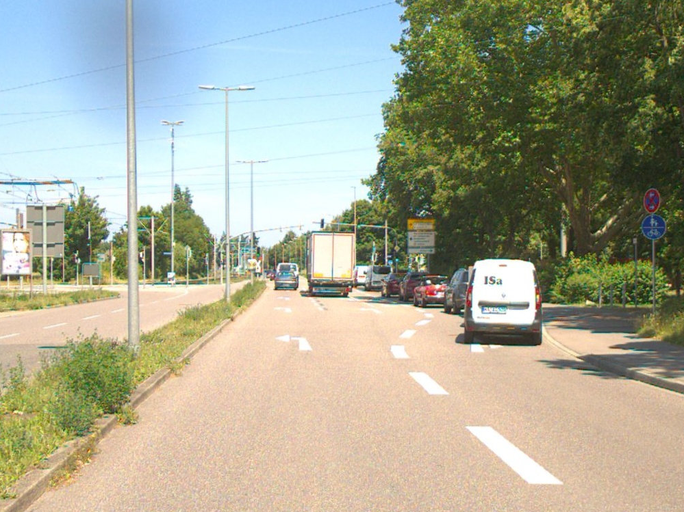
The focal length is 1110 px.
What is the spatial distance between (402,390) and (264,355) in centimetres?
619

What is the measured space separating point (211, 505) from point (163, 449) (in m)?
2.55

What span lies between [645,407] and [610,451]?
3.60 metres

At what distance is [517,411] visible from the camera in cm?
1256

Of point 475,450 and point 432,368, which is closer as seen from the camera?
point 475,450

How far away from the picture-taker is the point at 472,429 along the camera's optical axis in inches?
432

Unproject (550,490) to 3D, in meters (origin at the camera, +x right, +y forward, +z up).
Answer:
(1.50, 7.97, -1.61)

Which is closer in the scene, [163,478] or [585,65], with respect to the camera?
[163,478]

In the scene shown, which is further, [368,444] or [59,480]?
[368,444]

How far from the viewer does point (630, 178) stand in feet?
129

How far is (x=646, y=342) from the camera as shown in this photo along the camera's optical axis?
24.2 meters

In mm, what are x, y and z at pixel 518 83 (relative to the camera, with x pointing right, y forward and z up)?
(9227, 57892, 8588)

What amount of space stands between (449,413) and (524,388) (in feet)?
10.6

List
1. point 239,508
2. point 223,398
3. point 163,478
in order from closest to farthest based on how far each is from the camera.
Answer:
1. point 239,508
2. point 163,478
3. point 223,398

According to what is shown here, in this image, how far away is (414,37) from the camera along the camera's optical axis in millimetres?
51695

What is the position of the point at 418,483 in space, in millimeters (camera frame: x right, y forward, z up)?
(561, 8170, -1609)

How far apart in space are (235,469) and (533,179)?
171 ft

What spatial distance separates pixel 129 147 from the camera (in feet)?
58.7

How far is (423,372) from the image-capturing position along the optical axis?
17.5 m

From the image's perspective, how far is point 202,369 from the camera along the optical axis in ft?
56.8

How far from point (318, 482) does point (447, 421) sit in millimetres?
3559

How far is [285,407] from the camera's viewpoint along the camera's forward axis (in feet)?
41.1

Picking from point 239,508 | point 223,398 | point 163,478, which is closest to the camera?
point 239,508
